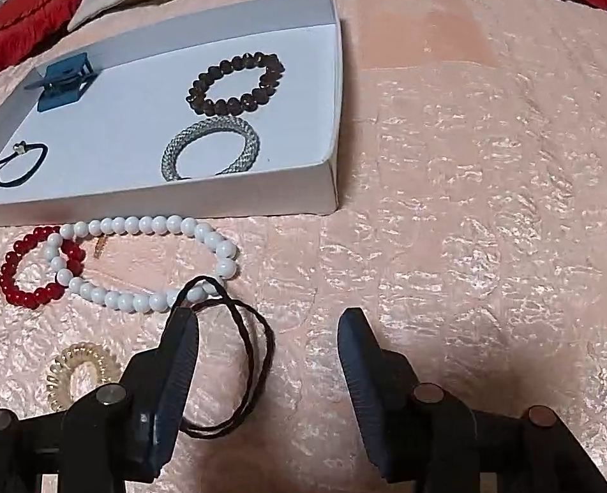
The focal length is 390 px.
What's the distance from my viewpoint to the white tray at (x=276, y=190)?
18.1 cm
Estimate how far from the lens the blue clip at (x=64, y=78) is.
30.9 cm
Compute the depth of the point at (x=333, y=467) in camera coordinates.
13.0 cm
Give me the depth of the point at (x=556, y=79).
21.9 cm
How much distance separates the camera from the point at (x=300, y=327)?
16.5 cm
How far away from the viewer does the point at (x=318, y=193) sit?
18.2 cm
